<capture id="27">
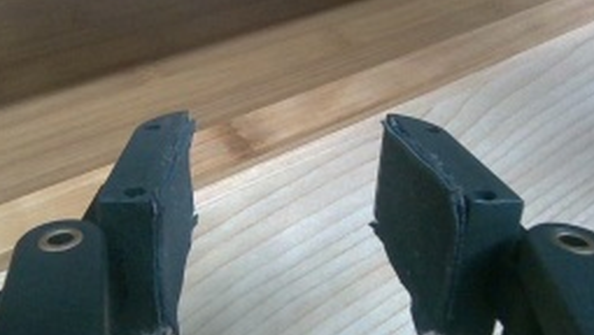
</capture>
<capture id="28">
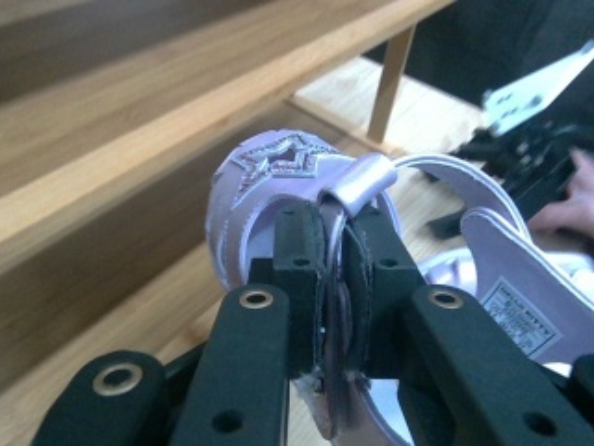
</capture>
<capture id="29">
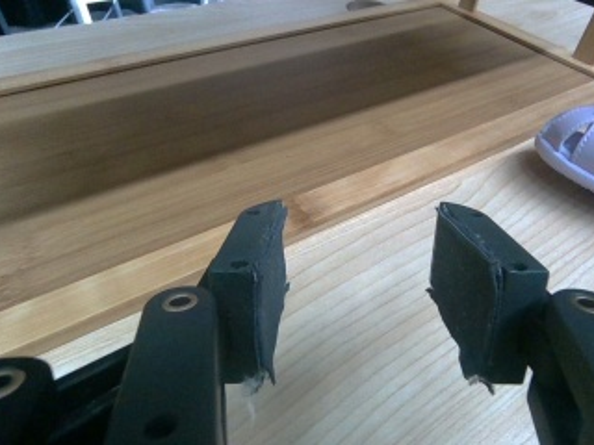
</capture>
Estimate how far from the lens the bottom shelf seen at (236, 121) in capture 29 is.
10.6 in
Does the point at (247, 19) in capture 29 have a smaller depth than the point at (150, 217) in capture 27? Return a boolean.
false
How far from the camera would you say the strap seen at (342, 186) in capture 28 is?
3.9 in
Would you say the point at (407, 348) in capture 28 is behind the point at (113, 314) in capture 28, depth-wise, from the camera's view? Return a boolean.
false
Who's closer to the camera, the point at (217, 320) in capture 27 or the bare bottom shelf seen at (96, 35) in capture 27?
the point at (217, 320) in capture 27
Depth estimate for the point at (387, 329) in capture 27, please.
6.8 in
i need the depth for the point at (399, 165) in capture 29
9.0 in
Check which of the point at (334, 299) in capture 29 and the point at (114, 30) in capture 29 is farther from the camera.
the point at (114, 30) in capture 29
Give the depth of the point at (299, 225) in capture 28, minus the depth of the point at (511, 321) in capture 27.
0.8 in
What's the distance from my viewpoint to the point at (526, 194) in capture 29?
8.9 in
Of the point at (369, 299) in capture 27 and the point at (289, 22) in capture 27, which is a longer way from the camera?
the point at (289, 22) in capture 27
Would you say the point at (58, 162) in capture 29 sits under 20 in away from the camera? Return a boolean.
true
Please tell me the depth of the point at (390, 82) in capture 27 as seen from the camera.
9.7 in
